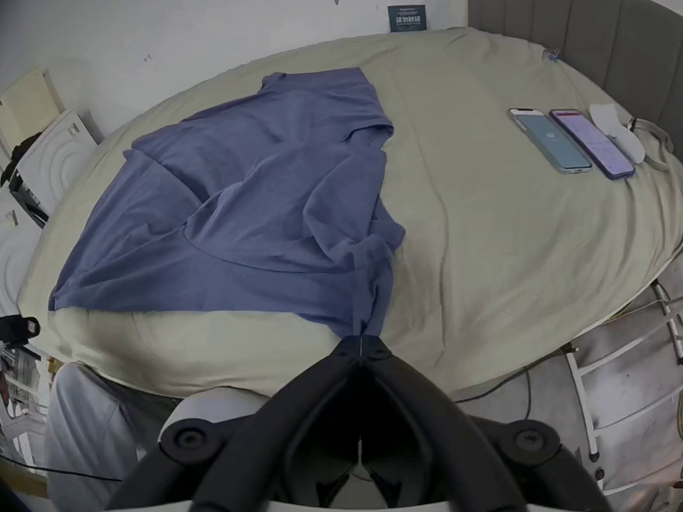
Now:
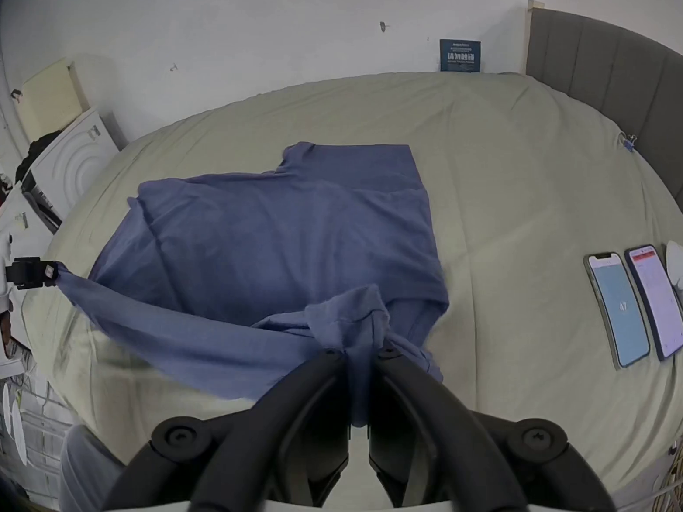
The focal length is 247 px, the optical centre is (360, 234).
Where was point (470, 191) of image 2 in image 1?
[408, 83]
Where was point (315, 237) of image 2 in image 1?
[292, 118]
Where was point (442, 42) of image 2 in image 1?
[390, 8]
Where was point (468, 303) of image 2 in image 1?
[411, 129]
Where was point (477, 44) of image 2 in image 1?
[422, 7]
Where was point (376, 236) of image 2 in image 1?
[338, 109]
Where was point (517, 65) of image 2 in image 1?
[460, 21]
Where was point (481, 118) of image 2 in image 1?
[419, 50]
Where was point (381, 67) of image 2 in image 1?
[337, 35]
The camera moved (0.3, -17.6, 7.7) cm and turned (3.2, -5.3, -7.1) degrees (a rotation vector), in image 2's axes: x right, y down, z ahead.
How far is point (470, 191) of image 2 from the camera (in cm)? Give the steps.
In image 1: (408, 83)
Lens distortion: too large to triangulate
Estimated depth ≈ 31.4 cm
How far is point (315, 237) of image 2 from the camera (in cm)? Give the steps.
In image 1: (292, 118)
Lens distortion: too large to triangulate
Estimated depth ≈ 29.6 cm
